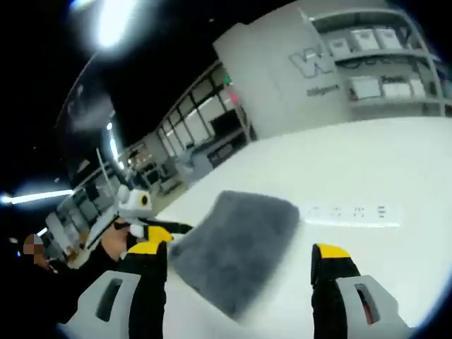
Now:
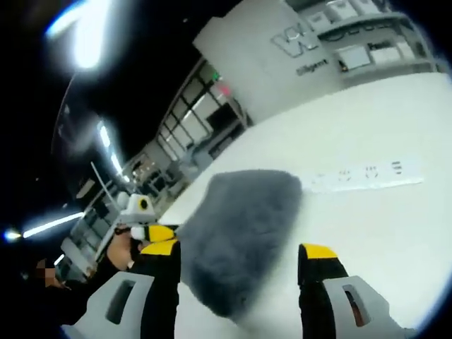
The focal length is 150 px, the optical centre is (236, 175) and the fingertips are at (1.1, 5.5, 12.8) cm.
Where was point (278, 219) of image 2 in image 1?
[278, 242]
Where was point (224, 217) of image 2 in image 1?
[228, 232]
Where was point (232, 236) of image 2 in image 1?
[235, 251]
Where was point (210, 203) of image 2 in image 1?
[216, 217]
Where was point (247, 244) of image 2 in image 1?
[249, 261]
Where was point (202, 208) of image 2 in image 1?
[209, 221]
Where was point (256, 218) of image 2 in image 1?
[257, 238]
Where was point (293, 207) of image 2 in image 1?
[291, 233]
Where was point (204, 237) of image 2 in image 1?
[210, 248]
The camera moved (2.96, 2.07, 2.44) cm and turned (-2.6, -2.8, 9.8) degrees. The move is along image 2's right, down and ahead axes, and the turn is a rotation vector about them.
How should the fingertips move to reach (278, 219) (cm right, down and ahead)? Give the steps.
Match in image 1: (278, 242)
Lens distortion: too large to triangulate
Depth by eye: about 15.2 cm
Right of the camera: about 4.5 cm
Down from the camera: about 4.7 cm
From the fingertips = (right, down, depth) - fingertips = (4.5, 4.7, 15.2) - (1.1, 5.5, 12.8) = (3.4, -0.8, 2.4) cm
Would closing now pinch that exact spot? no
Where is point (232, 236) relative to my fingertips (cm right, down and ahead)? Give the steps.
Match in image 1: (235, 251)
Lens distortion: too large to triangulate
Depth by eye: about 15.5 cm
Right of the camera: about -0.5 cm
Down from the camera: about 6.7 cm
From the fingertips = (right, down, depth) - fingertips = (-0.5, 6.7, 15.5) - (1.1, 5.5, 12.8) = (-1.6, 1.2, 2.7) cm
Would closing now pinch that exact spot? no
